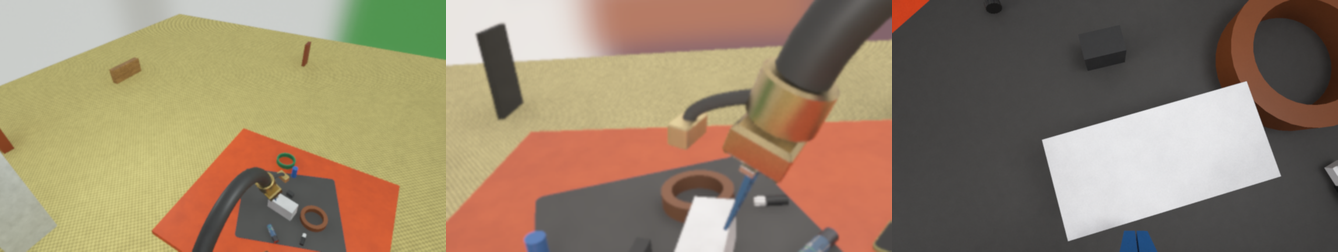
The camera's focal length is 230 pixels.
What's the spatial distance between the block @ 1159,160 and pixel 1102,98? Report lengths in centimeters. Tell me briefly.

The distance from the block @ 1159,160 to pixel 1102,98 is 7.8 cm.

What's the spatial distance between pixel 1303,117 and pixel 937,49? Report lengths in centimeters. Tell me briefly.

The distance from pixel 1303,117 to pixel 937,49 is 27.0 cm.

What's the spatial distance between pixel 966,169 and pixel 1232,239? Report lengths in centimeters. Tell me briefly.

The distance from pixel 966,169 to pixel 1232,239 is 20.0 cm.

